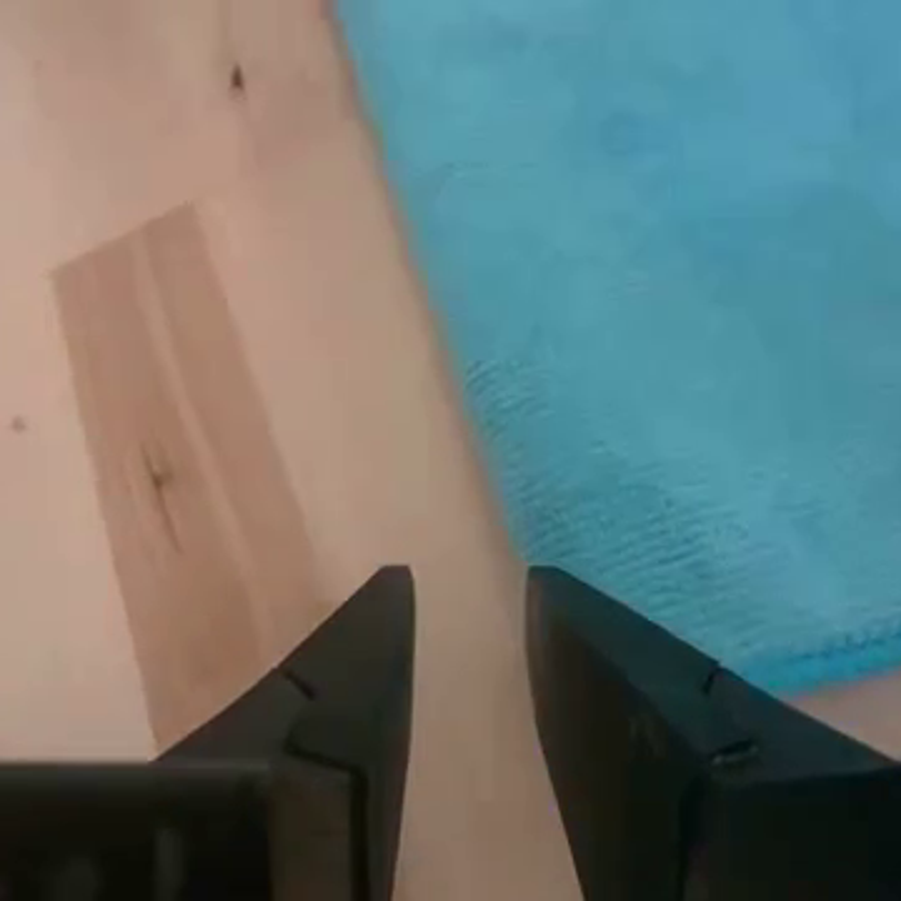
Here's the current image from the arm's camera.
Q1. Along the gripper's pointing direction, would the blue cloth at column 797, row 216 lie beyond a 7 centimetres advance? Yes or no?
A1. No.

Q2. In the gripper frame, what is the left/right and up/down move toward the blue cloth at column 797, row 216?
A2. Right: 6.1 centimetres and up: 4.5 centimetres.

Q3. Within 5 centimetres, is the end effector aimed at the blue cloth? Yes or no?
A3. No.

